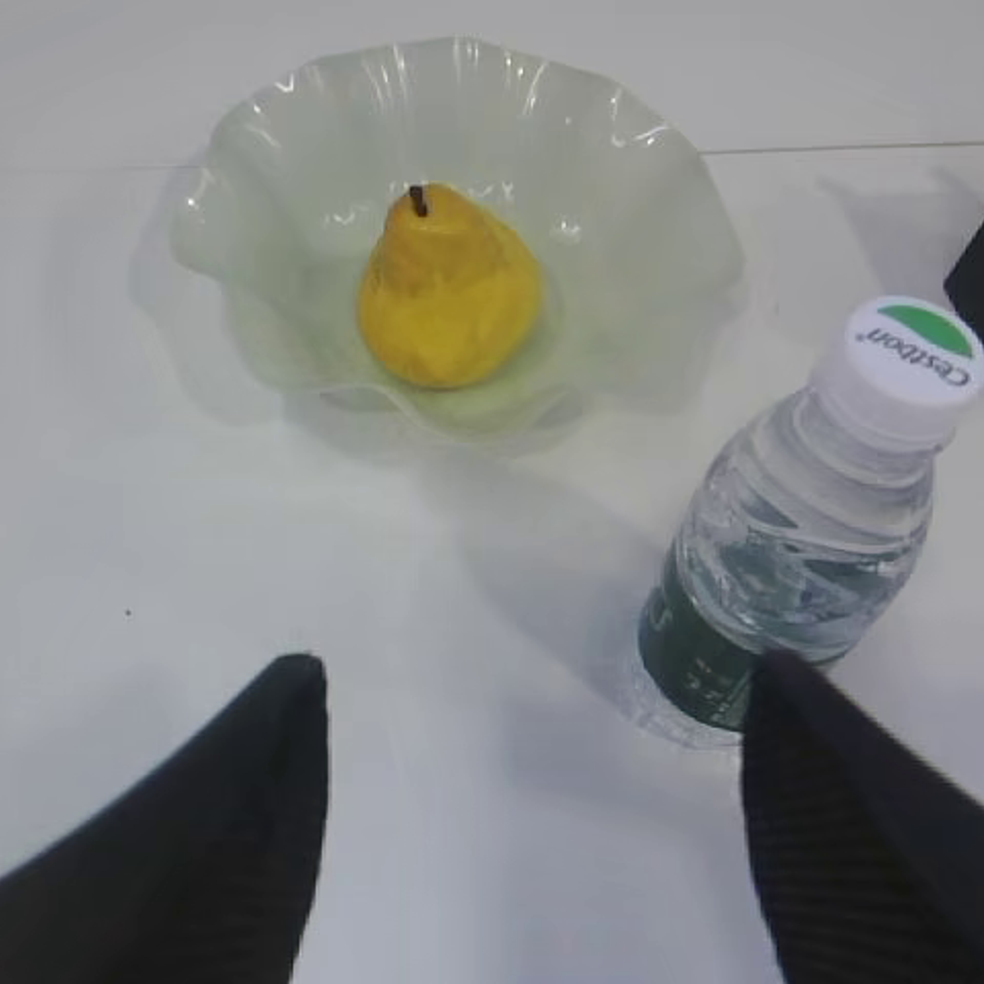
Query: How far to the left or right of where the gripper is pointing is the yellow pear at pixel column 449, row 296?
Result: left by 2.9 centimetres
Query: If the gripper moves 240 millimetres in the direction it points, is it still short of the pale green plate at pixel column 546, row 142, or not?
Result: yes
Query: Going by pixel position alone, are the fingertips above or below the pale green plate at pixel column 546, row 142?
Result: below
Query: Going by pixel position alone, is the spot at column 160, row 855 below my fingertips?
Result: yes
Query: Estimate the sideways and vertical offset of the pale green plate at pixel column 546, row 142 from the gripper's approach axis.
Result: right by 0.8 centimetres / up by 4.5 centimetres
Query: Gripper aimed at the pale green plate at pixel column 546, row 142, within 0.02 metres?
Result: no
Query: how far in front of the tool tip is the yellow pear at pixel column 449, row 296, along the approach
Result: 26.4 centimetres
